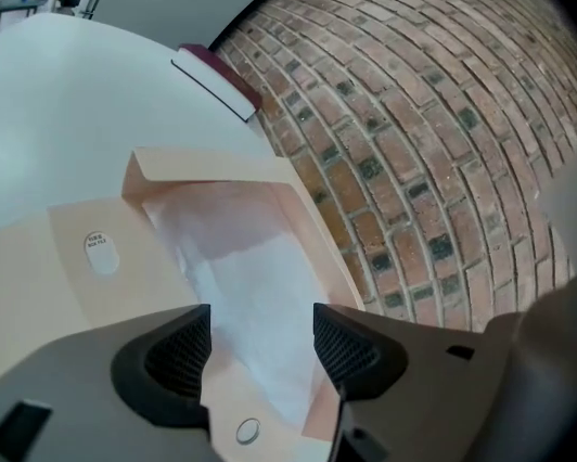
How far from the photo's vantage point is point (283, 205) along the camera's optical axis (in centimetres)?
27.4

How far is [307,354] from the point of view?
0.204m

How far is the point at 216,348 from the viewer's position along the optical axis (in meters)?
0.124

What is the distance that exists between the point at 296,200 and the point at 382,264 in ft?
0.798

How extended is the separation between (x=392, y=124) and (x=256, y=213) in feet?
1.161

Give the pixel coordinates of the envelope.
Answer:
(18, 278)

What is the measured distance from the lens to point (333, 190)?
38.2cm

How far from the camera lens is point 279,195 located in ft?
0.874

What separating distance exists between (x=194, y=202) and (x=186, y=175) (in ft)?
0.208

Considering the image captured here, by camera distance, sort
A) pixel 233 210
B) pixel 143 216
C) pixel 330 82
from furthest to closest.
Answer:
pixel 330 82 → pixel 233 210 → pixel 143 216

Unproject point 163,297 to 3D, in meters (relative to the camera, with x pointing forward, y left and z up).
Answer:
(0.107, 0.102, -0.057)

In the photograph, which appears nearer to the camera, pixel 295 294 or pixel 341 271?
pixel 295 294

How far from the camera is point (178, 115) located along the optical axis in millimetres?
194

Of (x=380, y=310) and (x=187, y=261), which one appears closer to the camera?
(x=187, y=261)

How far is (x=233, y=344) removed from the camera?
139 millimetres

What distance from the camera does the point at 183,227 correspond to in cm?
14.3

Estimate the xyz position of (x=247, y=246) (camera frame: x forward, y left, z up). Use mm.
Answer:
(204, 52, -20)

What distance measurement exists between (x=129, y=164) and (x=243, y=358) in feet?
0.647
